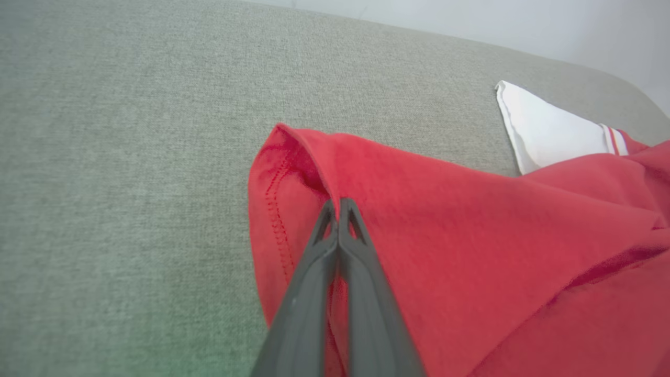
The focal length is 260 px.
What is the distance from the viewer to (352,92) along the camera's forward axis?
16.8cm

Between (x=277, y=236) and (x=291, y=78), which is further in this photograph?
(x=291, y=78)

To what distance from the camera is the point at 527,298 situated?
0.347 feet

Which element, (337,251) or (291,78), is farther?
(291,78)

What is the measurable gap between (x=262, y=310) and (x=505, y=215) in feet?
0.375

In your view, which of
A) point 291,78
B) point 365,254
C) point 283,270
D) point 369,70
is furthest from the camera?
point 369,70

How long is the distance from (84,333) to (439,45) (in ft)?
1.047

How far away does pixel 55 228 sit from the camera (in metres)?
0.092

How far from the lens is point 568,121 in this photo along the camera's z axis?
218 millimetres

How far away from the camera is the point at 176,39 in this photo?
154mm

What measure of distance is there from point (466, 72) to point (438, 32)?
0.269 metres

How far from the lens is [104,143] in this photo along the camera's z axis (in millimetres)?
112

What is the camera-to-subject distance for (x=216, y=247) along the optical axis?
0.339 ft

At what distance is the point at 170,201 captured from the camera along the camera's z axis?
10.7cm

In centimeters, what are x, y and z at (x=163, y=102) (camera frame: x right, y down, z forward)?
(-9.0, -5.1, 12.9)

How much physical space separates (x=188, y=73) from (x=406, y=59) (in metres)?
0.165

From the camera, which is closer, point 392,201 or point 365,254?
point 365,254

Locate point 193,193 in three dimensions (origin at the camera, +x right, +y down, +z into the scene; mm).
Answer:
(-63, -3, 111)

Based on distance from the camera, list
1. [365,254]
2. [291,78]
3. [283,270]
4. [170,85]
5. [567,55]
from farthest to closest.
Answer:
[567,55] > [291,78] > [170,85] > [283,270] > [365,254]

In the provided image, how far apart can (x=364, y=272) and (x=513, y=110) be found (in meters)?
0.214

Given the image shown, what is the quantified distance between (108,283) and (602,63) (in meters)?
0.883

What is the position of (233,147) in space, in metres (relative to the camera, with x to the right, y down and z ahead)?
(-0.051, -0.026, 0.126)

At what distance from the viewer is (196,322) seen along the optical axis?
9.1 cm
